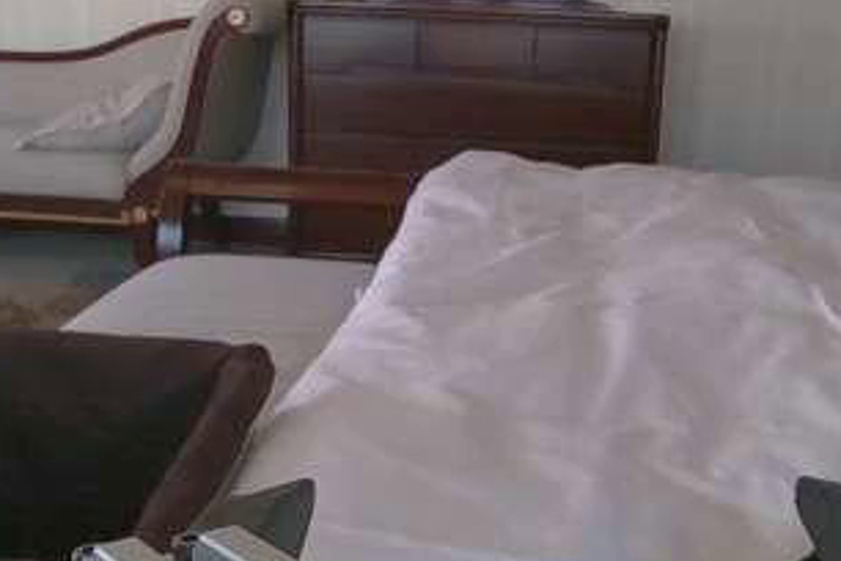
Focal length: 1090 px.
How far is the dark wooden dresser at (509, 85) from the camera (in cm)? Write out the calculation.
Actual size ≈ 109.9 cm
Endpoints: (289, 85), (660, 85)
Size in the image = 660 - 289 = 371 px
Distance from the camera = focal length · actual size / size in the image = 1090 · 109.9 / 371 = 322.9 cm
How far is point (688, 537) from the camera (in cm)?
58.1
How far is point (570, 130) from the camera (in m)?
3.236
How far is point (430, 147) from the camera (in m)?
3.255
